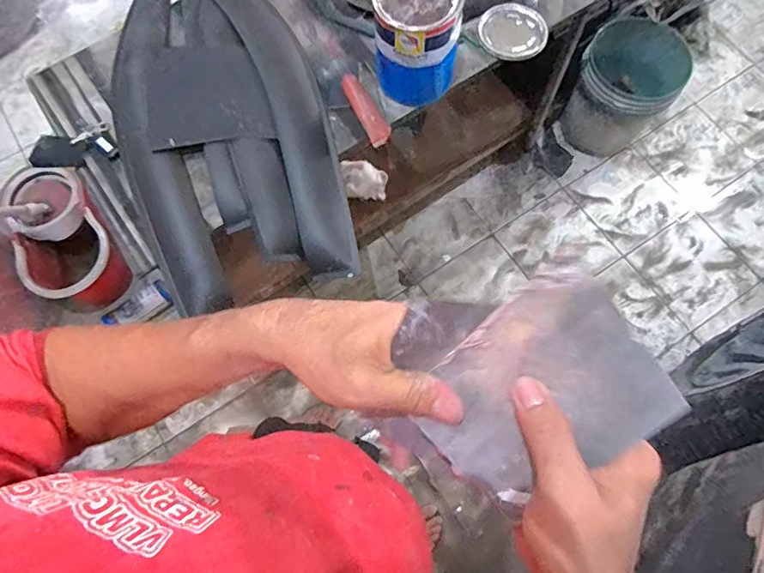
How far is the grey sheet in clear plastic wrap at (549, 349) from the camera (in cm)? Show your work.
Opposite edges: (405, 447), (622, 314)
Real size ≈ 14.2 cm
Size in pixels = sqrt((622 - 405)^2 + (447 - 314)^2) = 255 px
Focal length ≈ 480 px
Distance from the camera = focal length * real size / size in pixels = 480 * 14.2 / 255 = 26.7 cm
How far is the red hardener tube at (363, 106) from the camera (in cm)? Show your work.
Opposite edges: (346, 73), (385, 144)
Real size ≈ 17.0 cm
Size in pixels = sqrt((385 - 346)^2 + (144 - 73)^2) = 81 px
Distance from the camera = focal length * real size / size in pixels = 480 * 17.0 / 81 = 100.7 cm
